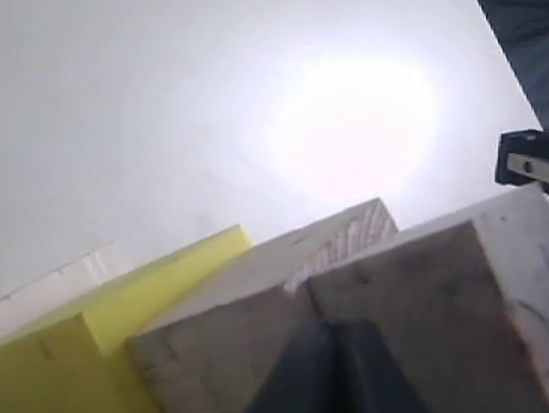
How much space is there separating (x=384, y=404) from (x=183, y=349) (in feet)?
0.26

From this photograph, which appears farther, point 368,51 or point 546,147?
point 368,51

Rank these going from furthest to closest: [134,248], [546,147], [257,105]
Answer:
[257,105] > [134,248] > [546,147]

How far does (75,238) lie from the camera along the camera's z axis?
0.34 metres

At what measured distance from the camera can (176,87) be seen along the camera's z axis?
0.42 m

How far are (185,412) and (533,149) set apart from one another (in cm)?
18.6

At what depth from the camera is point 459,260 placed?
12.6cm

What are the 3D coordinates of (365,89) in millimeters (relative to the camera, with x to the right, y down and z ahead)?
(72, -94, 583)

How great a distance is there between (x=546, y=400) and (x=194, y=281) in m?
0.10

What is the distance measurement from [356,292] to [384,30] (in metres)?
0.54

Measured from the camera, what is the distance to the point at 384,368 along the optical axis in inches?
3.90

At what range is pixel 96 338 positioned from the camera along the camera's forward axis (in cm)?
16.9

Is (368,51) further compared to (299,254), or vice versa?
(368,51)

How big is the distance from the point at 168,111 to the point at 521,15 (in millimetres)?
2251

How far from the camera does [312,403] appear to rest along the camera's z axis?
0.09m

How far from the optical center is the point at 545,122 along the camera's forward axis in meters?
1.97

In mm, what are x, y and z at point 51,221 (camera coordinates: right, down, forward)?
(-98, 6, 338)

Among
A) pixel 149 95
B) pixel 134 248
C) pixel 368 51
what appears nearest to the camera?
pixel 134 248

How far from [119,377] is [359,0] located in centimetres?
51.3

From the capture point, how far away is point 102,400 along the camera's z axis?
17.4 centimetres

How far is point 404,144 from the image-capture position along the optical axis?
60.0cm

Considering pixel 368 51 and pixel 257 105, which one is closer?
pixel 257 105

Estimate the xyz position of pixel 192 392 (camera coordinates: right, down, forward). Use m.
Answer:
(-0.017, 0.040, 0.163)
